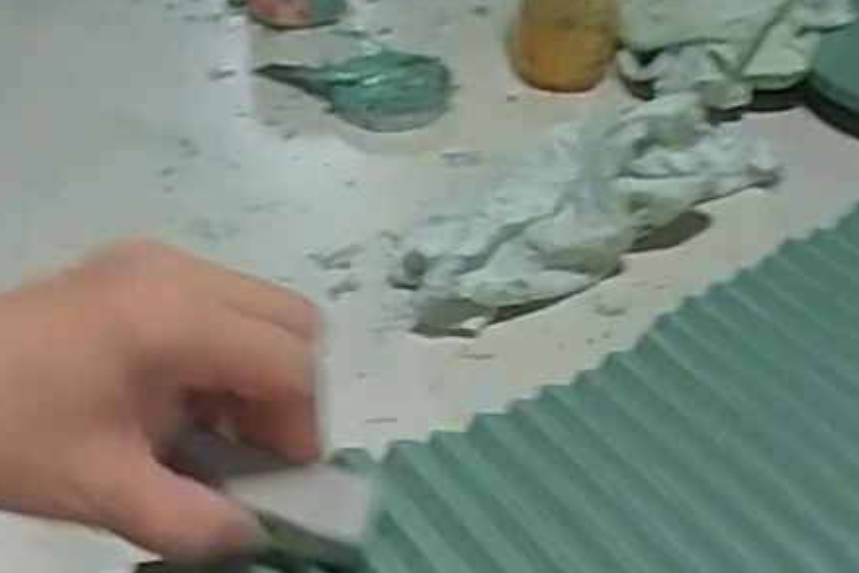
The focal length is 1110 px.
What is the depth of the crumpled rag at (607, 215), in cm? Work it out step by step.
Edges: (413, 327), (752, 133)
True size ≈ 22.2 cm
Apparent size = √((752 − 413)² + (327 − 133)²) = 391 px
Depth = focal length × true size ÷ apparent size = 1110 × 22.2 ÷ 391 = 63.0 cm
